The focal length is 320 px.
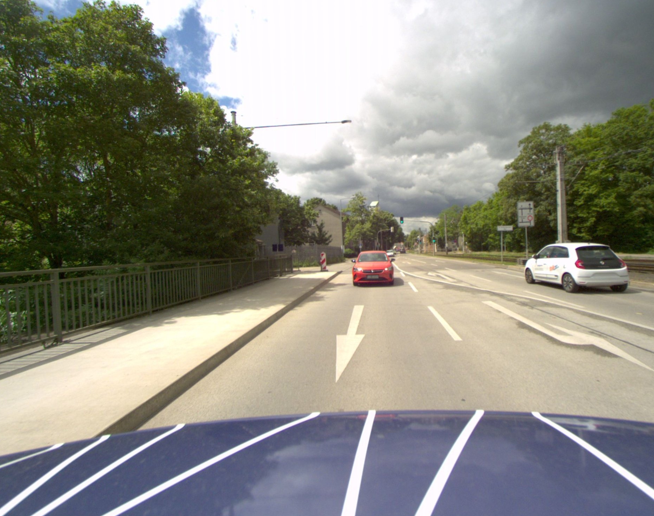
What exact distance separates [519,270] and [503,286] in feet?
24.7

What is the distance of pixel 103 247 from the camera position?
9.46m

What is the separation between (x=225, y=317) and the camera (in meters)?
7.90

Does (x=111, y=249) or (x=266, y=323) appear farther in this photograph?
(x=111, y=249)

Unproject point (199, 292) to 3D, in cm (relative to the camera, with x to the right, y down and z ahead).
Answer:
(-360, 99, 998)

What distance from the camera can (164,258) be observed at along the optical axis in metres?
11.3

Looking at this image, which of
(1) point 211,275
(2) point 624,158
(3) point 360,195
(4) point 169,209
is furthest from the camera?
(3) point 360,195

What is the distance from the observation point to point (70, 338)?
20.0 ft

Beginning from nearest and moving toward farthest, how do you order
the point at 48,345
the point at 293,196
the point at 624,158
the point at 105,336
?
the point at 48,345, the point at 105,336, the point at 624,158, the point at 293,196

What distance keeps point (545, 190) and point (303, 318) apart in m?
38.7

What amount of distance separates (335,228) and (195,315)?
63774mm

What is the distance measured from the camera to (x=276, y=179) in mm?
21055

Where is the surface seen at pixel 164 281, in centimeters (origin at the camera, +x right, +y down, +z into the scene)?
(-387, 57, 849)

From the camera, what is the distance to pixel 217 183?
11.7 meters

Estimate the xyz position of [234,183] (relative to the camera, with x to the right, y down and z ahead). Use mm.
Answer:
(-3363, -2829, 12655)

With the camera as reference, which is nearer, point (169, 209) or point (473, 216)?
point (169, 209)

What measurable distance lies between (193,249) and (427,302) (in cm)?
771

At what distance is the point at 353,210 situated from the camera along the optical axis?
67261mm

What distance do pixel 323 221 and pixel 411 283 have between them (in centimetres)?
5930

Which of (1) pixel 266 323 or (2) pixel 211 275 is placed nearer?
(1) pixel 266 323

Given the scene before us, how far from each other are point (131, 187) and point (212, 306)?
398cm

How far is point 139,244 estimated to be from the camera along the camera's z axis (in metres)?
10.0

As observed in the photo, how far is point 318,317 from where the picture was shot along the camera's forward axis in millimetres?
7977
